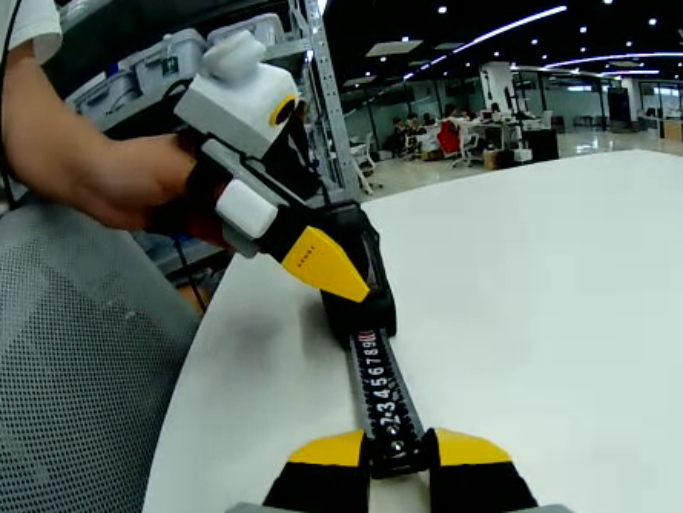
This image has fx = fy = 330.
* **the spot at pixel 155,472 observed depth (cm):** 14.0
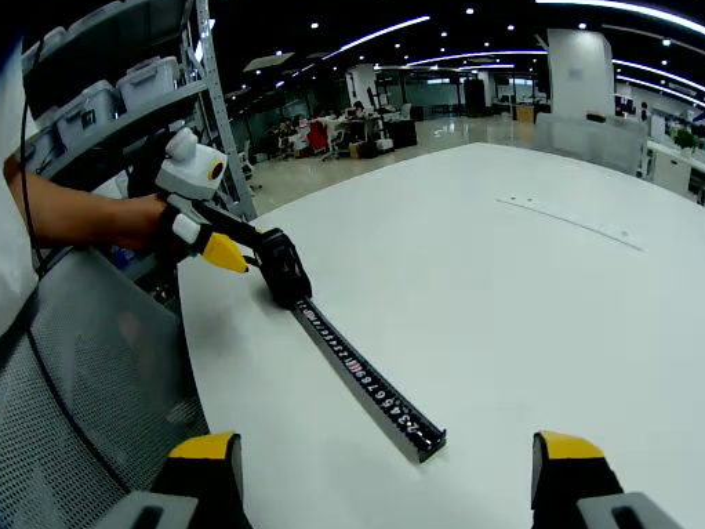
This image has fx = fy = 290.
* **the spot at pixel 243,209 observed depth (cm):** 108.5
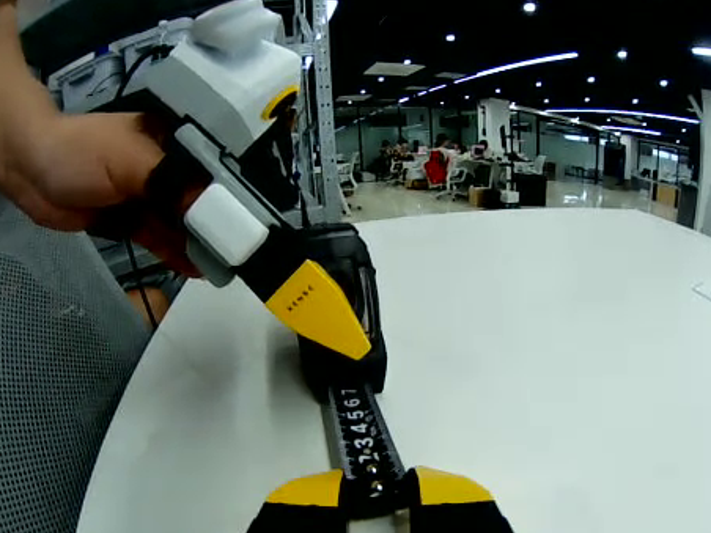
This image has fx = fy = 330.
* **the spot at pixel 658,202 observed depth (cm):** 399.0
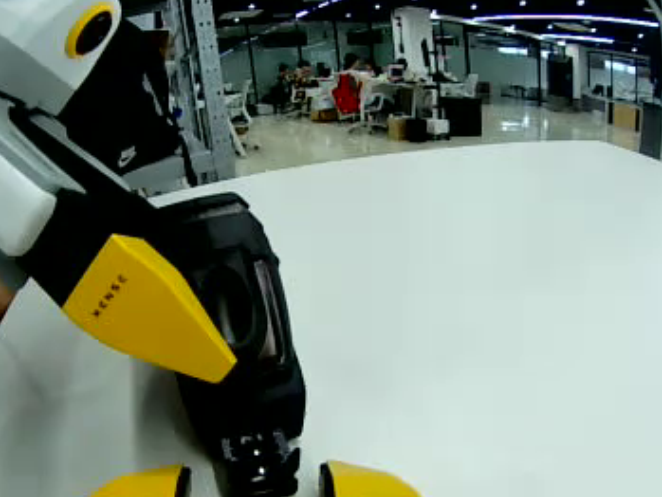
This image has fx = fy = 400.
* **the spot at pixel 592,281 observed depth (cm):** 24.4
